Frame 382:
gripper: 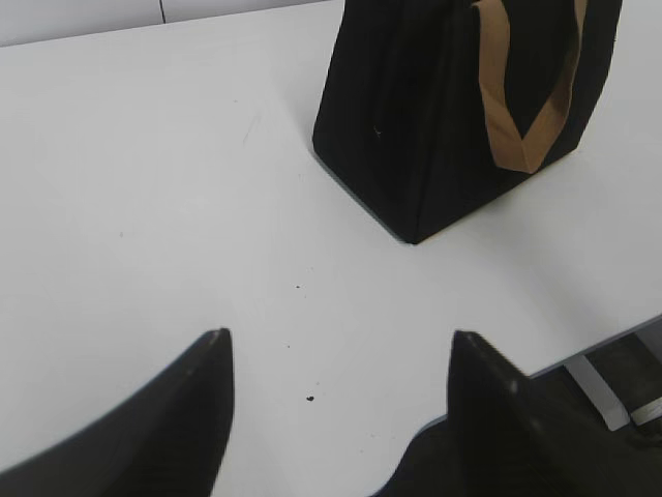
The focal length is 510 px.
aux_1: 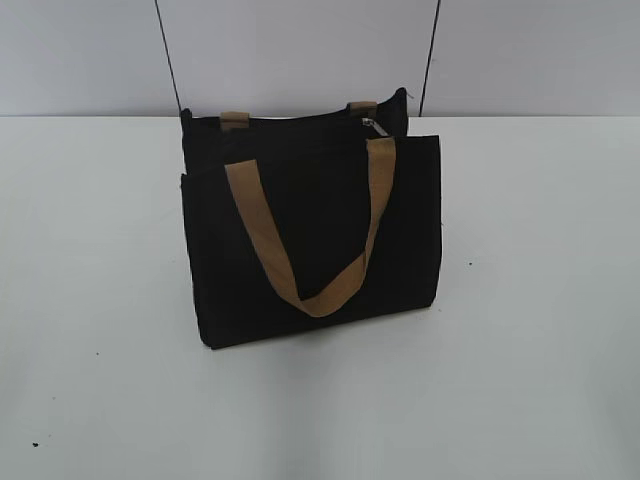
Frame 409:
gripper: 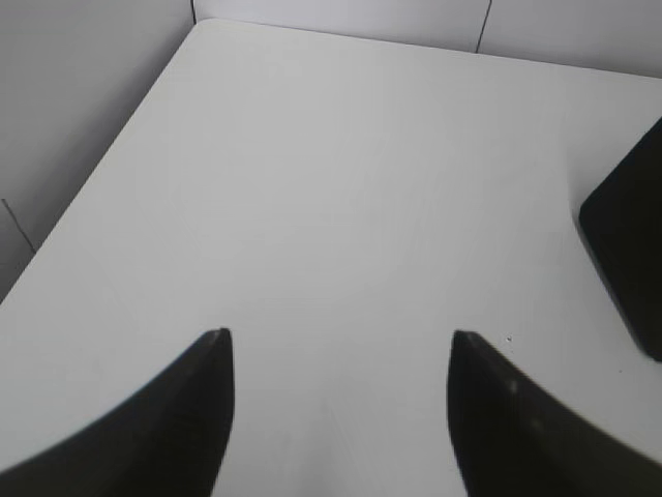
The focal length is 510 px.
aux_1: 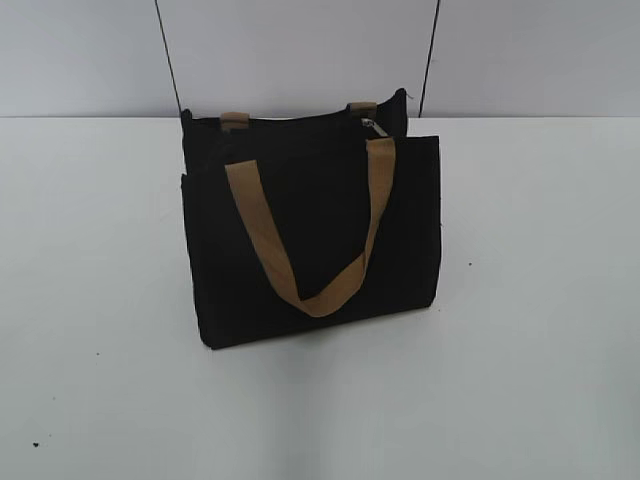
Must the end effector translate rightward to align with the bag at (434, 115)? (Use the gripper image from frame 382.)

yes

